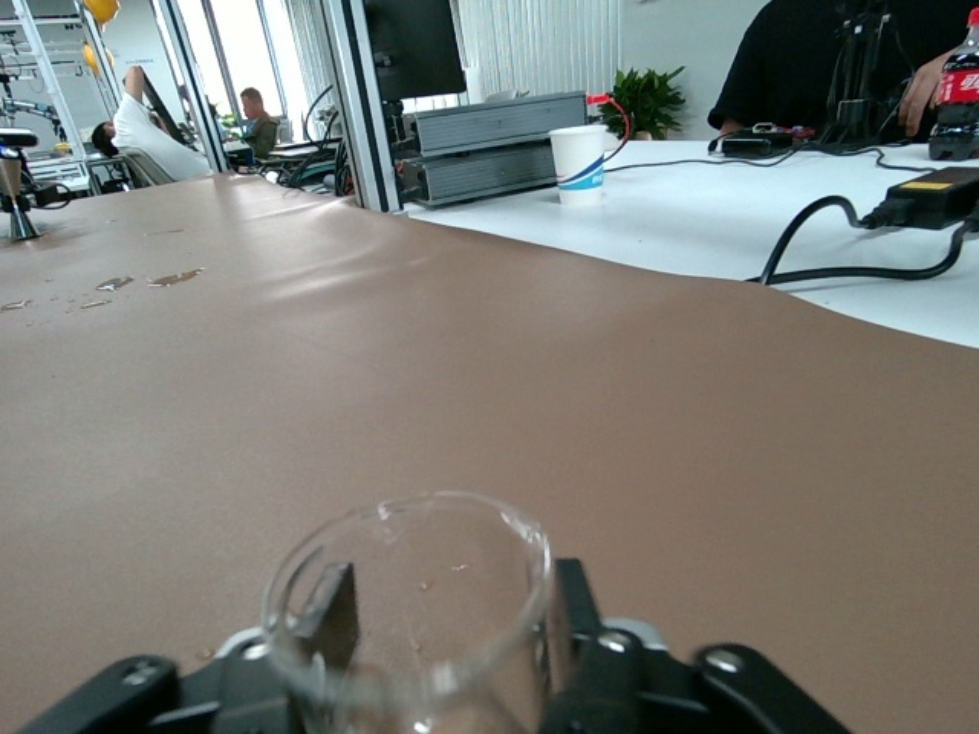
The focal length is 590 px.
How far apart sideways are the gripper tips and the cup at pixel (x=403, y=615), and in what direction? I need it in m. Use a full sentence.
The side-to-side move that centers the gripper on the cup at pixel (x=403, y=615) is 0.014 m left.
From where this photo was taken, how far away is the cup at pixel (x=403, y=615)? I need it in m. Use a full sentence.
In this image, the depth of the cup at pixel (x=403, y=615) is roughly 0.163 m.
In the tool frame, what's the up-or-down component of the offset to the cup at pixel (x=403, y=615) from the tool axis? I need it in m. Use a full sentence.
In the wrist camera image, the vertical offset of the cup at pixel (x=403, y=615) from the gripper's pointing line is 0.008 m down.
